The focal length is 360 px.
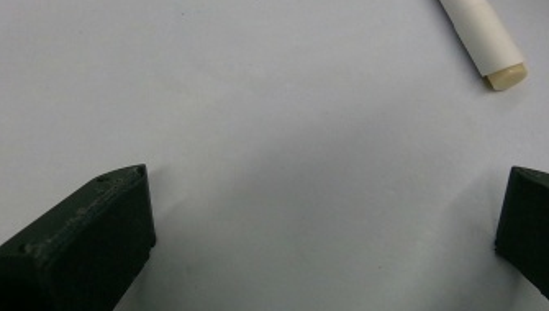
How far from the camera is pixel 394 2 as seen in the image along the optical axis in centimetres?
13.6

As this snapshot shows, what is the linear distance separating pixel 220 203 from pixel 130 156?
0.033 meters

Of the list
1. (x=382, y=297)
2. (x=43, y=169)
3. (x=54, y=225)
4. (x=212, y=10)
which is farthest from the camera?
(x=212, y=10)

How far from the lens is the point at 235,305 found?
93 mm

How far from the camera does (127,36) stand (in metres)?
0.134

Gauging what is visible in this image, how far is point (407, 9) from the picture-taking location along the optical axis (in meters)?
0.134

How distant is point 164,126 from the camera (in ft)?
0.383

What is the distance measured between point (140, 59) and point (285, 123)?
0.059 m

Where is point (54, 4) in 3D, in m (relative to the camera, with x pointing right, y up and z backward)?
(-0.086, 0.060, -0.143)

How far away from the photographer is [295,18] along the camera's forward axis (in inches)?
5.28

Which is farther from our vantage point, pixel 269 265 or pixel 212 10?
pixel 212 10

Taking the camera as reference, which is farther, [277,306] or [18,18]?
[18,18]

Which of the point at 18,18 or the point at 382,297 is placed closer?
the point at 382,297

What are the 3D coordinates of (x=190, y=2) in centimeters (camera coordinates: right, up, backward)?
(-3.2, 6.0, -14.0)

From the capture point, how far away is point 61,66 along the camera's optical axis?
13.0 cm

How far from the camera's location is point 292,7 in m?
0.137

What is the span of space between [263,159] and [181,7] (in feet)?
0.241

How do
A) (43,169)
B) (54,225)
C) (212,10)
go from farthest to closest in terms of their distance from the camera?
(212,10), (43,169), (54,225)

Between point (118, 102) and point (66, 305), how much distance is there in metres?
0.078

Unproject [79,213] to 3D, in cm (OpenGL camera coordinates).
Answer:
(-3.4, -1.0, -6.4)

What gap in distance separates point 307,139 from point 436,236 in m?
0.047

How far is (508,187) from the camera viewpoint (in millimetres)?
78
